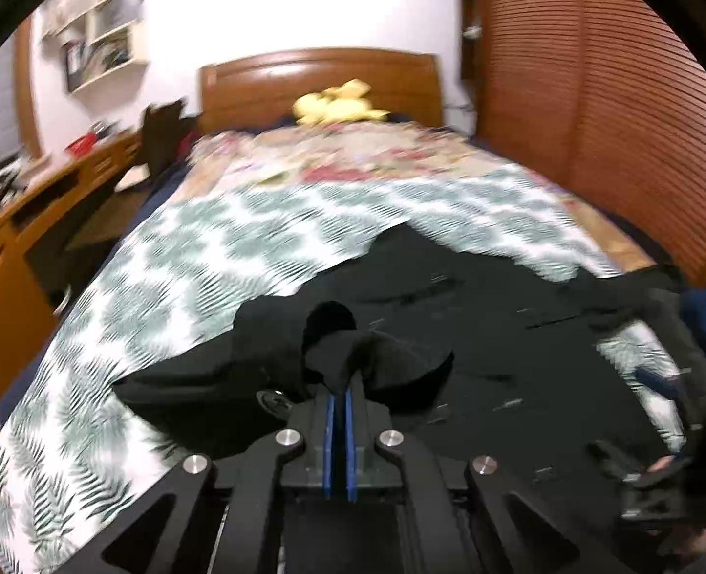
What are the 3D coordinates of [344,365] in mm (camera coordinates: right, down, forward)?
(-3, 31, 115)

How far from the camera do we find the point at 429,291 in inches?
17.08

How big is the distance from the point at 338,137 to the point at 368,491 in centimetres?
144.8

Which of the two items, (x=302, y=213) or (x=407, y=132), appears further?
(x=407, y=132)

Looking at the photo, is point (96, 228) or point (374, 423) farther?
point (96, 228)

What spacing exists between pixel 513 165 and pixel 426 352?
967mm

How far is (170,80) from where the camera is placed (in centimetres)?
125.7

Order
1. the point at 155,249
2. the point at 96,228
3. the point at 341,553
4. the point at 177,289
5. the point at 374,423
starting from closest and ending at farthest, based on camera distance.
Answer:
1. the point at 374,423
2. the point at 341,553
3. the point at 177,289
4. the point at 155,249
5. the point at 96,228

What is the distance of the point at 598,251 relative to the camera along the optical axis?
1.730ft

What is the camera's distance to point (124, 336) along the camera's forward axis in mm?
358

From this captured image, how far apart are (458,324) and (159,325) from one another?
427mm

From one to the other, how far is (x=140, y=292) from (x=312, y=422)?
513 mm

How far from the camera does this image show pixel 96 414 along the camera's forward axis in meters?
0.24

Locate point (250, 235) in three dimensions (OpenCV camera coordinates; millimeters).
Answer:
(-206, -105, 578)

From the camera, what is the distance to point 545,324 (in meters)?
0.36

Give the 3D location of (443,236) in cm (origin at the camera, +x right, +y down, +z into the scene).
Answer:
(18.2, -10.2, 58.0)

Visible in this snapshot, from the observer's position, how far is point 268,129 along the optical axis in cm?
136.0

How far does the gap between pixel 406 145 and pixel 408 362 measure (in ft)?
4.32

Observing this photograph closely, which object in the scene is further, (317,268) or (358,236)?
(358,236)

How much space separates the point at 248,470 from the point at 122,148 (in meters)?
1.87

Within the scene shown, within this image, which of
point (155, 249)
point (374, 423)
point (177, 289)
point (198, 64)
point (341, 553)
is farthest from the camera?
point (198, 64)

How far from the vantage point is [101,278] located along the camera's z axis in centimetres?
48.4

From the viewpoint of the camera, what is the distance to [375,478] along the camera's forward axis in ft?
0.21
